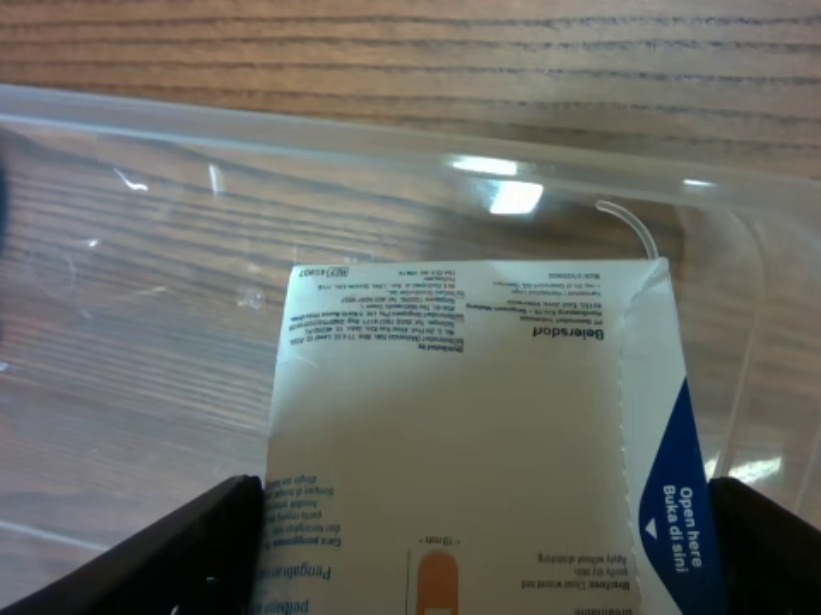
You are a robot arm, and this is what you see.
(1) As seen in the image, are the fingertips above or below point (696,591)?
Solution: above
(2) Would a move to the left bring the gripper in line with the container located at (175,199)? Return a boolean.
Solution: true
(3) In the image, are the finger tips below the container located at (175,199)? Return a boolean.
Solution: true
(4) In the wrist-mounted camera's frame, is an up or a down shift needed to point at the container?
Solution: up
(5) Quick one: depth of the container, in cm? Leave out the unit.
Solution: 20.2
